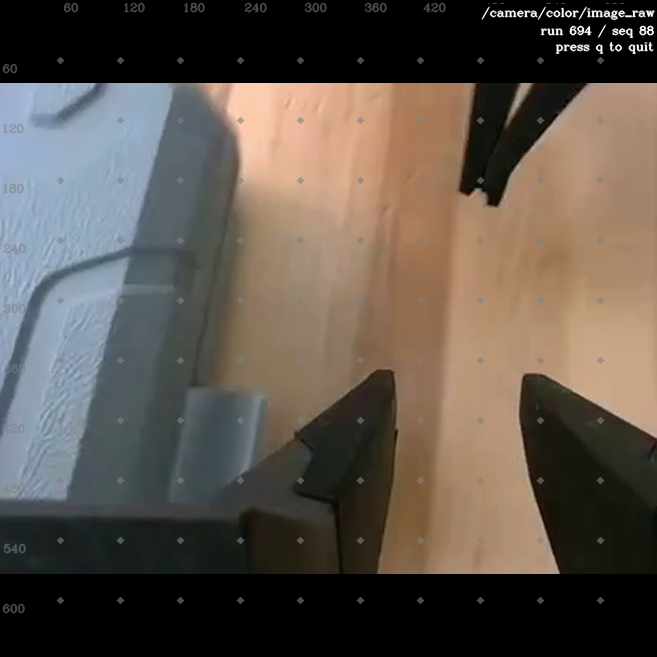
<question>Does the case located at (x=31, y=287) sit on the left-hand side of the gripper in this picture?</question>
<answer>yes</answer>
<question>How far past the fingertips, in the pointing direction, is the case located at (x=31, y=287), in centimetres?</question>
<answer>1.0 centimeters</answer>
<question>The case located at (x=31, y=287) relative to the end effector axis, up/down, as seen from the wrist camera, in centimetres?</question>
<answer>up by 2.1 centimeters</answer>
